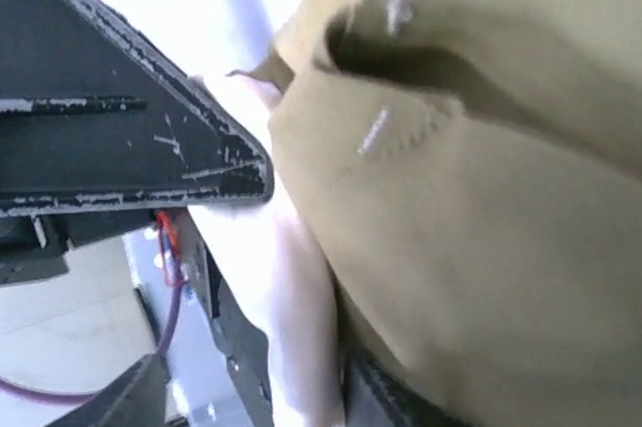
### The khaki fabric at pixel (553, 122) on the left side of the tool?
no

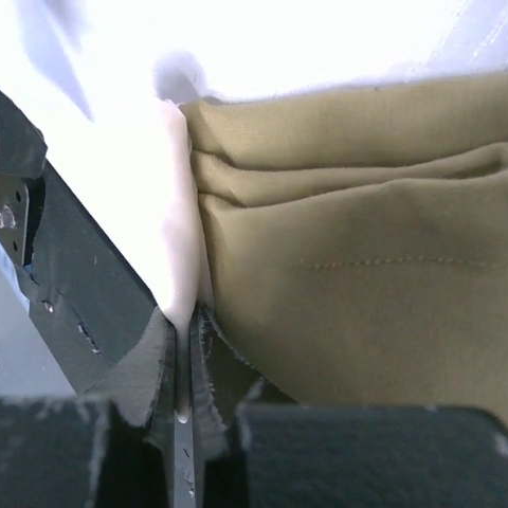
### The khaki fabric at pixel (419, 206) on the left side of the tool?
no

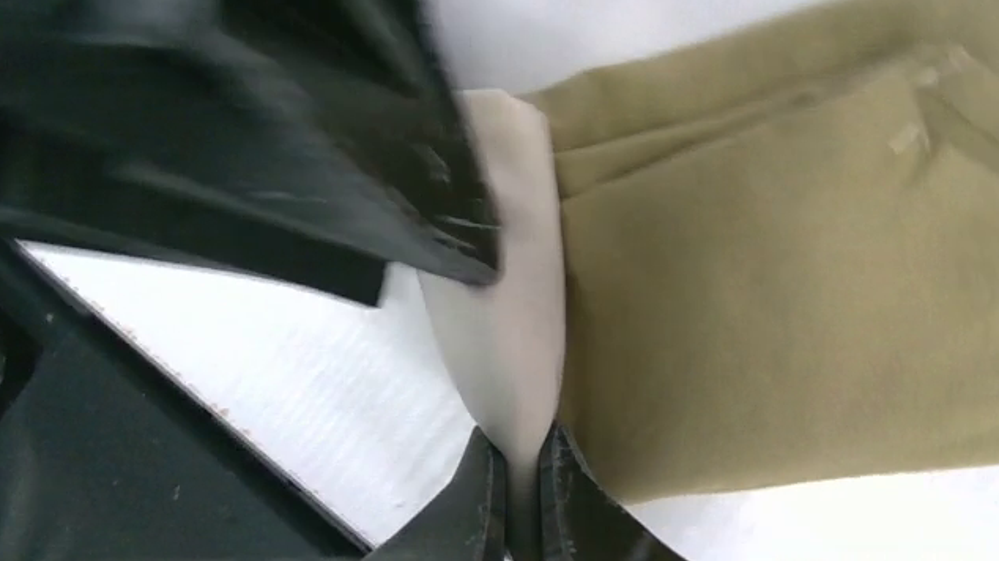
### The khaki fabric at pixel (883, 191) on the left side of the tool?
no

